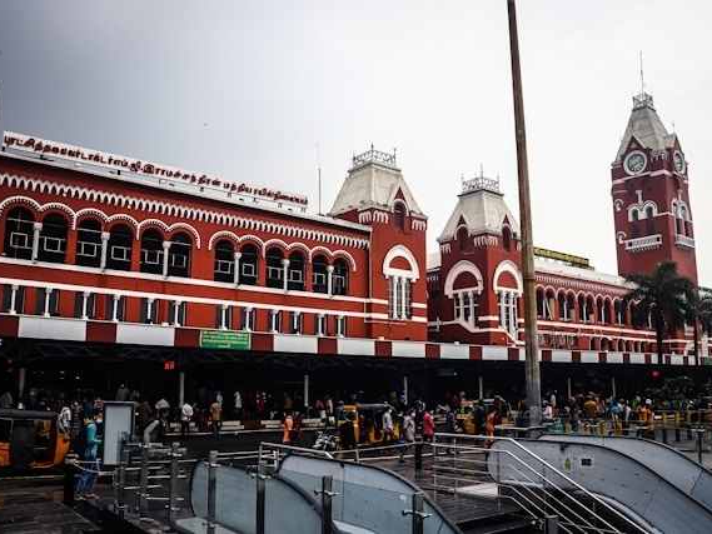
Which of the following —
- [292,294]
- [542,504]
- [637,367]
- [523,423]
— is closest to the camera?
[542,504]

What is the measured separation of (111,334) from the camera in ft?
86.9

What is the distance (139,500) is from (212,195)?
81.8ft

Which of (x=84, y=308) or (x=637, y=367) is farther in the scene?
(x=637, y=367)

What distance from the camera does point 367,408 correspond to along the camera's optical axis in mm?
24825

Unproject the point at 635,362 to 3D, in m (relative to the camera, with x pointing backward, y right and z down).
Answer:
(-49.21, 20.87, 7.11)

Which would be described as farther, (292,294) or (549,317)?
(549,317)

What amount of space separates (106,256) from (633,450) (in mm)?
26628

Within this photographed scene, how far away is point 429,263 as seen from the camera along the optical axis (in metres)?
56.6

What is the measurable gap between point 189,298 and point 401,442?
14974 millimetres

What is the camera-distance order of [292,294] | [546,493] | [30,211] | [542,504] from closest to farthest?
1. [546,493]
2. [542,504]
3. [30,211]
4. [292,294]

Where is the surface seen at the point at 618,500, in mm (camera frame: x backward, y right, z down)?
(-10239, 4087, 3640)

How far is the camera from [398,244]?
43906 millimetres

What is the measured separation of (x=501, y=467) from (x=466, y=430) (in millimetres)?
15973

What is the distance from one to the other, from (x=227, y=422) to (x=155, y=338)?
5896mm

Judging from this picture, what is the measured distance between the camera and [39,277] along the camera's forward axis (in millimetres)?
29614

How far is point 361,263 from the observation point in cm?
4178

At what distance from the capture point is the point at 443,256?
171 feet

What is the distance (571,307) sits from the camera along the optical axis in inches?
2292

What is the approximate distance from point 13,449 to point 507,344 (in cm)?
3622

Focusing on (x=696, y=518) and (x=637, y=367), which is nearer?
(x=696, y=518)

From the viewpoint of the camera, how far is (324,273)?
40.2 m

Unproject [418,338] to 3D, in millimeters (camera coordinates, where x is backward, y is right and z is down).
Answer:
(-43702, 4140, 4718)
